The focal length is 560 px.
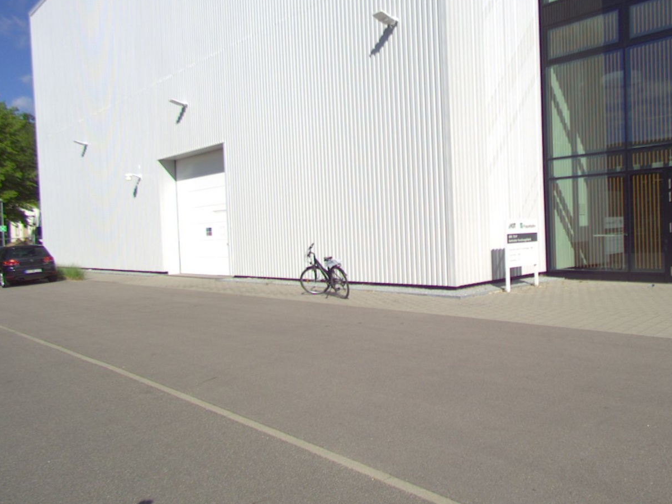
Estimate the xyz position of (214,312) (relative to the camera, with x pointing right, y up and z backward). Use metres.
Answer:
(-2.37, -1.17, -11.45)

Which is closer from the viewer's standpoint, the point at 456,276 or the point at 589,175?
the point at 456,276

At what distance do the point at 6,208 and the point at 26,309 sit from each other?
38.8 meters

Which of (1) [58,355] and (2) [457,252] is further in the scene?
(2) [457,252]

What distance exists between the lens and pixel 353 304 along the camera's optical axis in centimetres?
1073

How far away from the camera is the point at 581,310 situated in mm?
8468

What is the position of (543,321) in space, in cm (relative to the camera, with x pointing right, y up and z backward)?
(305, -99, -790)

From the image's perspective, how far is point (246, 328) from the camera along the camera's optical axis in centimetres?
920

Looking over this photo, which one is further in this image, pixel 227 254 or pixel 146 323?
pixel 227 254

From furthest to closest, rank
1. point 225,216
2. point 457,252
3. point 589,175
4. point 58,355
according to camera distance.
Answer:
point 225,216 → point 589,175 → point 457,252 → point 58,355

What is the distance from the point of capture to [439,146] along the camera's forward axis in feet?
38.2

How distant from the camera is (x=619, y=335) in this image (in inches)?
257

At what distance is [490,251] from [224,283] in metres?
8.60

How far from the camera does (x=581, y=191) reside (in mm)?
15196

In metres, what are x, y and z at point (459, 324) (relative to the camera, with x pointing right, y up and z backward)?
(1.84, -1.04, -8.13)

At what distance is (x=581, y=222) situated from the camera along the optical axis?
15.2m

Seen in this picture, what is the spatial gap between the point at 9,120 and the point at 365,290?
1854 inches

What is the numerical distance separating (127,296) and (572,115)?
12474 mm

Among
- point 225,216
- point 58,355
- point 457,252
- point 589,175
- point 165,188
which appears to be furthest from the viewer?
point 165,188

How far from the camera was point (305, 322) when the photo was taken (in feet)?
30.6

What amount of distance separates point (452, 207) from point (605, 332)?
517cm

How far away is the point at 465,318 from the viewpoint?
8.48 metres

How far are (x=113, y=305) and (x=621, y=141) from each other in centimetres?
1266
